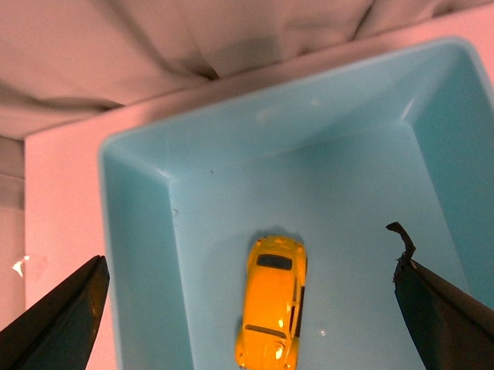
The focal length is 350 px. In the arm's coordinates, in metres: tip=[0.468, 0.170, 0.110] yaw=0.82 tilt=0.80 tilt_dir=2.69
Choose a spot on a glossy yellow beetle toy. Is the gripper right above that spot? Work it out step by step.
Glossy yellow beetle toy: at (266, 351)
Going straight down, the gripper lands at: (284, 264)
Error right in the image: about -0.013 m
Error up in the image: about -0.059 m
Image right, in the arm's axes = (cos(yaw), sin(yaw)) = (cos(0.82), sin(0.82)) = (0.682, 0.731)
Image up, in the arm's axes = (-sin(yaw), cos(yaw)) = (-0.731, 0.682)
Move = error right * image right + error up * image up = -0.013 * (0.682, 0.731) + (-0.059) * (-0.731, 0.682) = (0.034, -0.050) m
Goal = tip + move = (0.468, 0.170) + (0.034, -0.050) = (0.502, 0.120) m
Distance to move = sqrt(0.034^2 + (-0.050)^2) = 0.060 m
Lined up (within 0.02 m)? 0.060 >= 0.02, so no
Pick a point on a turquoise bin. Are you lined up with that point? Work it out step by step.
Turquoise bin: at (321, 159)
Going straight down, the gripper lands at: (284, 264)
Error right in the image: about 0.031 m
Error up in the image: about 0.086 m
Image right, in the arm's axes = (cos(yaw), sin(yaw)) = (cos(0.82), sin(0.82)) = (0.682, 0.731)
Image up, in the arm's axes = (-sin(yaw), cos(yaw)) = (-0.731, 0.682)
Move = error right * image right + error up * image up = 0.031 * (0.682, 0.731) + 0.086 * (-0.731, 0.682) = (-0.042, 0.081) m
Goal = tip + move = (0.468, 0.170) + (-0.042, 0.081) = (0.426, 0.251) m
Distance to move = sqrt((-0.042)^2 + 0.081^2) = 0.091 m
Lined up (within 0.02 m)? 0.091 >= 0.02, so no
